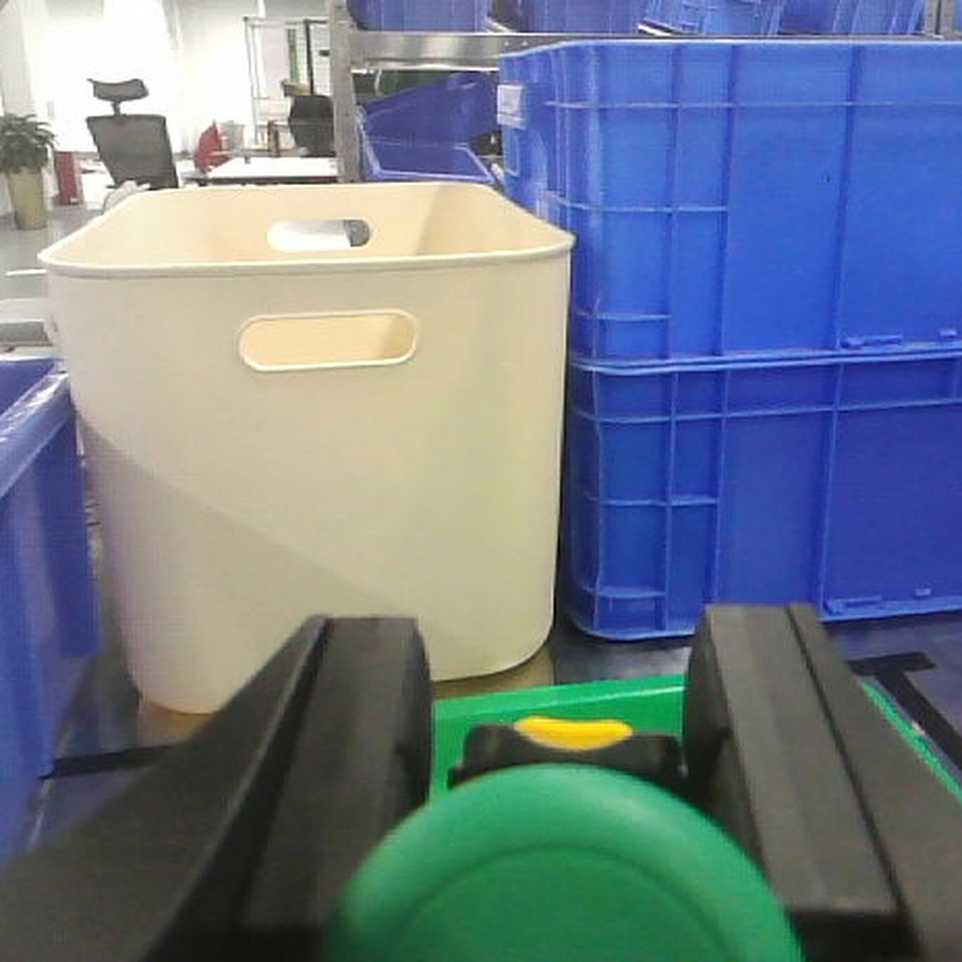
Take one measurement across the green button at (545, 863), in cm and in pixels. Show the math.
Physical span: about 2.8 cm
Endpoints: (363, 863), (749, 863)
Span in pixels = 749 - 363 = 386 px
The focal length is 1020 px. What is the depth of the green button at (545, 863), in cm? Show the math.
Distance from the camera = focal length * physical span / span in pixels = 1020 * 2.8 / 386 = 7.4 cm
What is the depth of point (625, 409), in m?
0.54
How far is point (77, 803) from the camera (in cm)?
45.5
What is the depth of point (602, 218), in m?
0.51
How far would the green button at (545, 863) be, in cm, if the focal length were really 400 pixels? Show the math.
Distance from the camera = focal length * physical span / span in pixels = 400 * 2.8 / 386 = 2.9 cm
